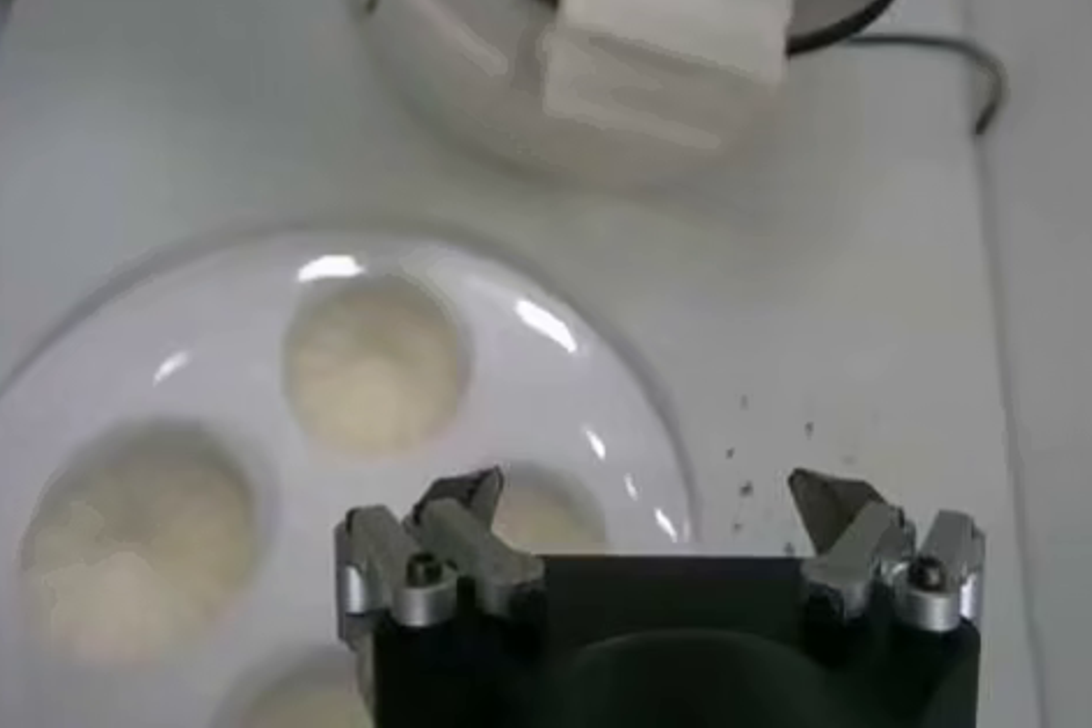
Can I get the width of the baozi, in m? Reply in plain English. The baozi is approximately 0.083 m in width.
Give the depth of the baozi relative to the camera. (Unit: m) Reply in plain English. The estimated depth of the baozi from the camera is 0.364 m.
